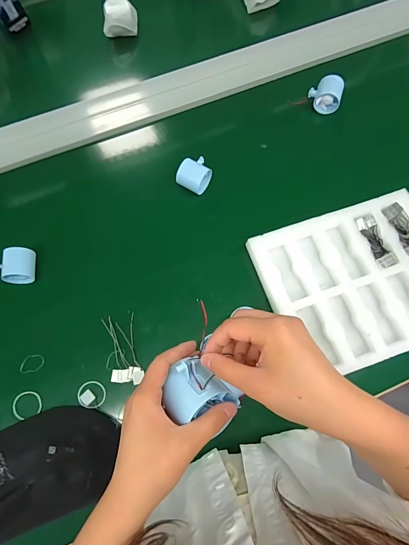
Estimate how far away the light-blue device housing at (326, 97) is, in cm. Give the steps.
Endpoints: (326, 75), (326, 115)
Real size ~ 8.8 cm
Apparent size = 115 - 75 = 40 px
Focal length ~ 330 px
Depth = focal length * real size / apparent size = 330 * 8.8 / 40 = 72.6 cm
